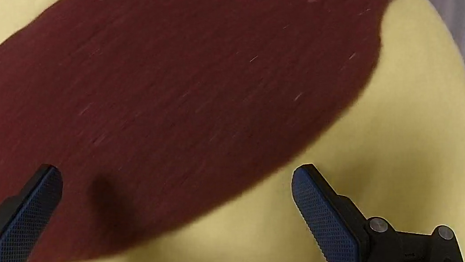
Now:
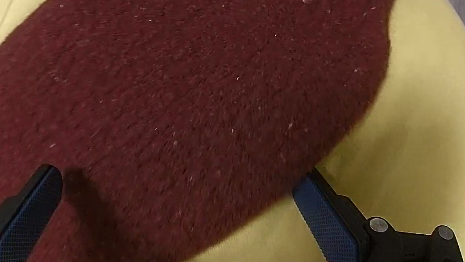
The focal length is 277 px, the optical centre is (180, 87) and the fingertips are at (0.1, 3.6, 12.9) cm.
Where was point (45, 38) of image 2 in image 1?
[76, 20]
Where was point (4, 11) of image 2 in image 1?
out of view
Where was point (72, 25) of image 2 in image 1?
[104, 9]
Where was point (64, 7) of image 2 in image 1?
out of view
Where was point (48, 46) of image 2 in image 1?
[81, 26]
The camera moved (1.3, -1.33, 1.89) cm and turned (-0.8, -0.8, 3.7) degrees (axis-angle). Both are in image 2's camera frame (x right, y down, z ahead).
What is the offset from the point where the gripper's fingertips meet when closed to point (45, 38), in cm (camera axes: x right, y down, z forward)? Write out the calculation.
In image 1: (76, 20)
Lens distortion: too large to triangulate
Depth: about 14.2 cm
Right of the camera: about -7.7 cm
Down from the camera: about -2.7 cm
From the fingertips = (right, down, depth) - fingertips = (-7.7, -2.7, 14.2) - (0.1, 3.6, 12.9) = (-7.8, -6.3, 1.3) cm
Between the fingers? no
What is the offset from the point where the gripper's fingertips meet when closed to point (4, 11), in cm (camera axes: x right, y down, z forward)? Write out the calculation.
In image 1: out of view, so can't triangulate
Depth: about 17.1 cm
Right of the camera: about -13.2 cm
Down from the camera: about -5.6 cm
From the fingertips = (right, down, depth) - fingertips = (-13.2, -5.6, 17.1) - (0.1, 3.6, 12.9) = (-13.3, -9.2, 4.2) cm
Between the fingers? no
